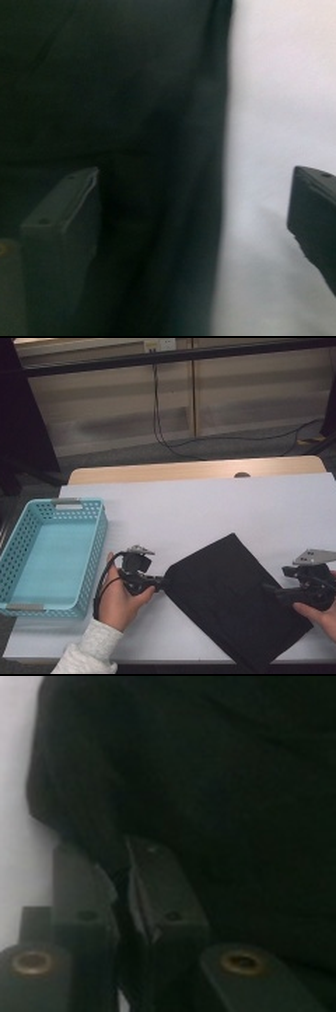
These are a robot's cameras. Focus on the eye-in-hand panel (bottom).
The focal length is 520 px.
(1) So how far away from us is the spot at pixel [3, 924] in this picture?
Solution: Its depth is about 4.2 inches.
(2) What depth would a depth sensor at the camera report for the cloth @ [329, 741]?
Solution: 7.0 inches or so.
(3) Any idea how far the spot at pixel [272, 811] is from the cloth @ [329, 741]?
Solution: The distance is about 1.5 inches.
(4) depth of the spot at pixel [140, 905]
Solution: It's 3.3 inches away.
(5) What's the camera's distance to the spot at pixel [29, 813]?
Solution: Around 4.2 inches.
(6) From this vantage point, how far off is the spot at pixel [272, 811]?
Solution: Looks like 6.1 inches.
